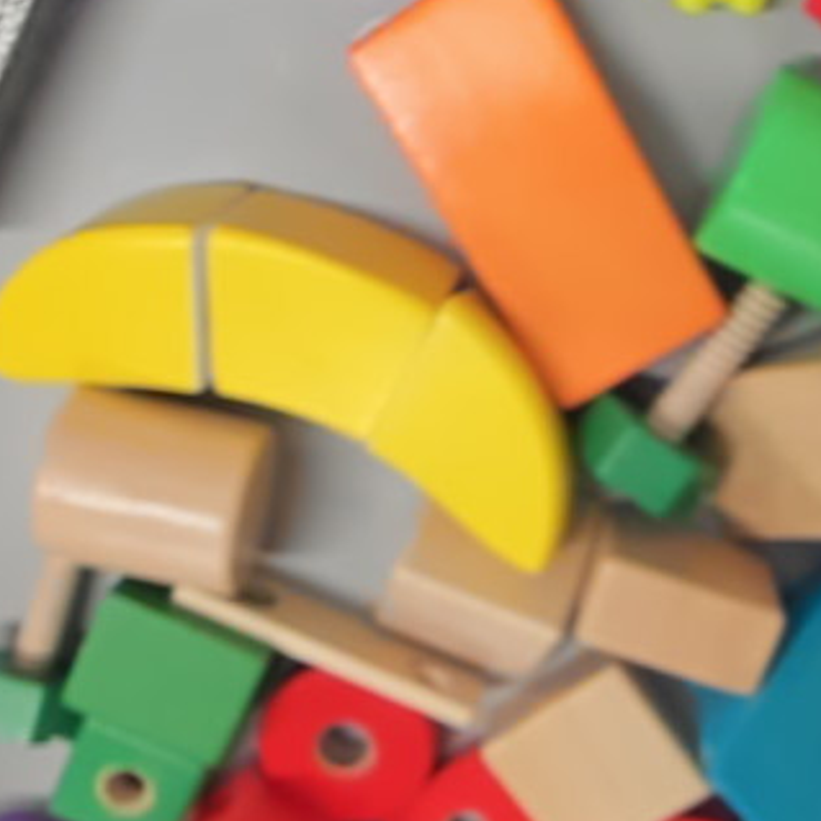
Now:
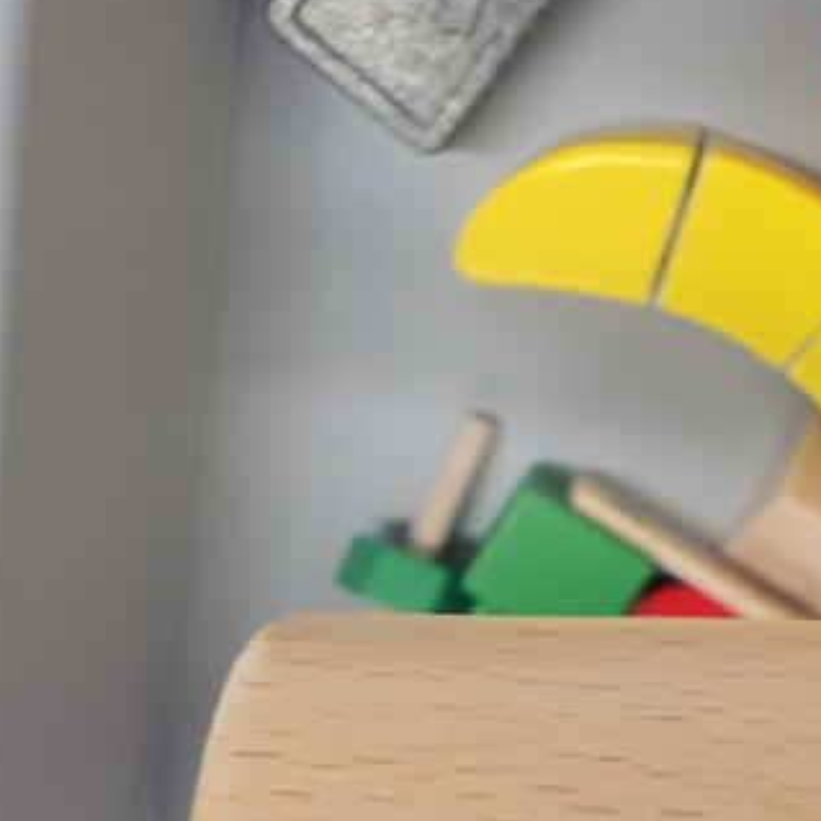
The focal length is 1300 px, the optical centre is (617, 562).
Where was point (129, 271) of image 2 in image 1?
out of view
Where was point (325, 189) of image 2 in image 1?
out of view
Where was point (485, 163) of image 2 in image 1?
[22, 244]
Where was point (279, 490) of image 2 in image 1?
out of view
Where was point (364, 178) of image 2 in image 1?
out of view
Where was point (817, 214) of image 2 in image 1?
[341, 273]
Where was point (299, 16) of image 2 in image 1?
out of view
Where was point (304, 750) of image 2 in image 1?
out of view
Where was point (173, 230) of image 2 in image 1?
out of view
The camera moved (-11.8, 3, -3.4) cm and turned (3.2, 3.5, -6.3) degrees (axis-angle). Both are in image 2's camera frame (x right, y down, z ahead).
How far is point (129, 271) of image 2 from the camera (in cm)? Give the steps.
In image 1: out of view, so can't triangulate
Depth by eye ≈ 29.3 cm
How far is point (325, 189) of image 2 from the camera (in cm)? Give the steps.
In image 1: out of view, so can't triangulate
Depth by eye ≈ 34.2 cm
